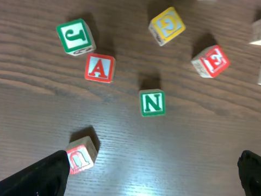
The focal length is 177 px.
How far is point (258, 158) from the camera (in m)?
0.080
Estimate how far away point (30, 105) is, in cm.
22.2
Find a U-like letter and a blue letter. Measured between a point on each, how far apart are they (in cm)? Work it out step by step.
U-like letter: pixel (81, 156), depth ≈ 20.9 cm
Blue letter: pixel (167, 25), depth ≈ 20.2 cm
Offset across the image ≈ 18.3 cm
Depth offset = 20.9 − 20.2 = 0.7 cm
Distance = √(offset across the image² + depth offset²) = √(18.3² + 0.7²) = 18.3 cm
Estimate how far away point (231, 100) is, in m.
0.258
